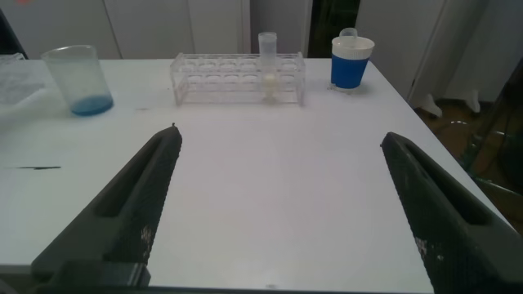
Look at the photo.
The cup seen at 353,47 is at a depth of 50 cm.
The estimated width of the cup seen at 353,47 is 7 cm.
